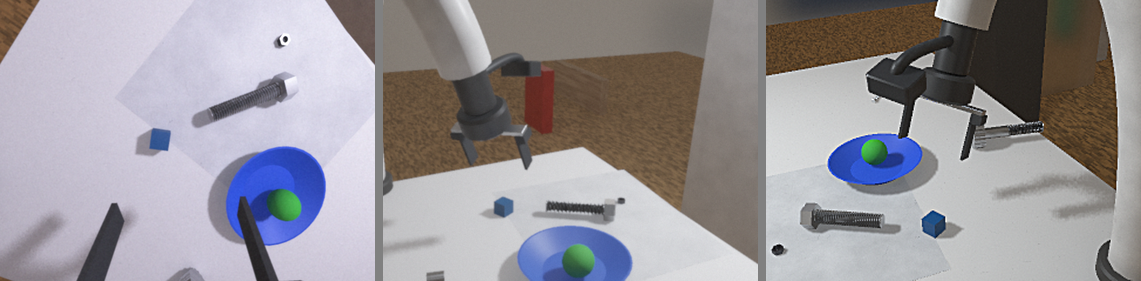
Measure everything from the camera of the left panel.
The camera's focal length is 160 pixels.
(1) At what distance from the camera does the cube at (x=160, y=139) appear?
Solution: About 19.6 centimetres.
(2) Distance, the bolt at (x=278, y=89) to the ball at (x=284, y=204)?
Solution: About 14.9 centimetres.
(3) The plate at (x=271, y=177) or the nut at (x=286, y=40), which one's closer?
Solution: The nut.
(4) How far from the plate at (x=271, y=177) is the nut at (x=286, y=40)?
Solution: About 19.0 centimetres.
(5) Checking: how far is the ball at (x=284, y=204) from my camera right now?
Solution: About 21.4 centimetres.
(6) Quick check: how far is the point at (x=233, y=141) from the cube at (x=160, y=139)?
Solution: About 10.4 centimetres.
(7) what depth is the bolt at (x=278, y=89) at
Solution: About 20.0 centimetres.
